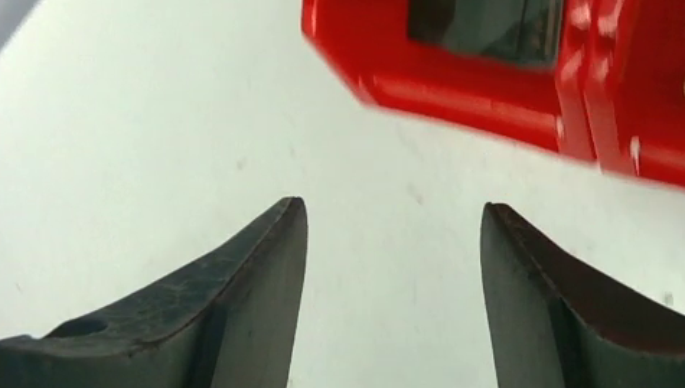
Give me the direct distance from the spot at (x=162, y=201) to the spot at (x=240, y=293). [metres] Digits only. 0.411
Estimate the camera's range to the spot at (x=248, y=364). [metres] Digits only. 0.096
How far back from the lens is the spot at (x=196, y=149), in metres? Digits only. 0.444
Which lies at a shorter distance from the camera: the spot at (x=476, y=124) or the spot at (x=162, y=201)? spot at (x=476, y=124)
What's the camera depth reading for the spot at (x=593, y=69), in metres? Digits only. 0.195
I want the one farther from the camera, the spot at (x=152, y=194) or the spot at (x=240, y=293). spot at (x=152, y=194)
